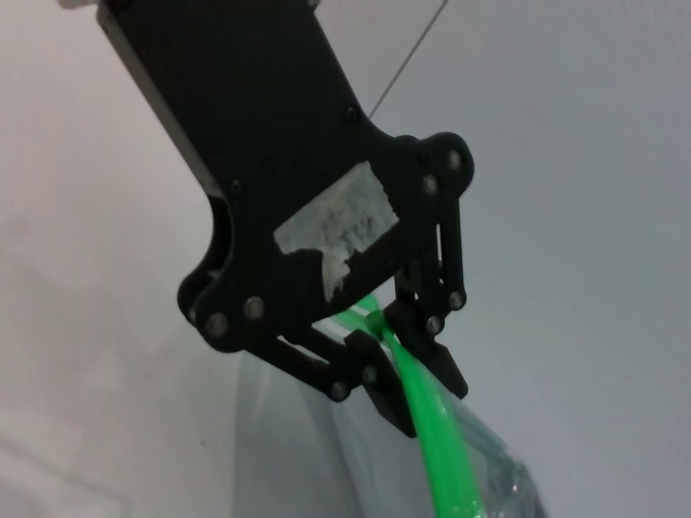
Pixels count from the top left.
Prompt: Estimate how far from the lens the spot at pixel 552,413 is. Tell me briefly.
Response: 43.2 centimetres or so.

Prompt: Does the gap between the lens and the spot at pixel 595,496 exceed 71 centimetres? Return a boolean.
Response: False

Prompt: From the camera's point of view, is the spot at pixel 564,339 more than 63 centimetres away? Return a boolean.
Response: False

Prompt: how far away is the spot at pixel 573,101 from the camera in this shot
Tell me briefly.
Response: Roughly 43.2 centimetres.

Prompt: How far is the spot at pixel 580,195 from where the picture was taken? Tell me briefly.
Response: It's 42.6 centimetres away.

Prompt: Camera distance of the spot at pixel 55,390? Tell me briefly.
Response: Approximately 29.1 centimetres.

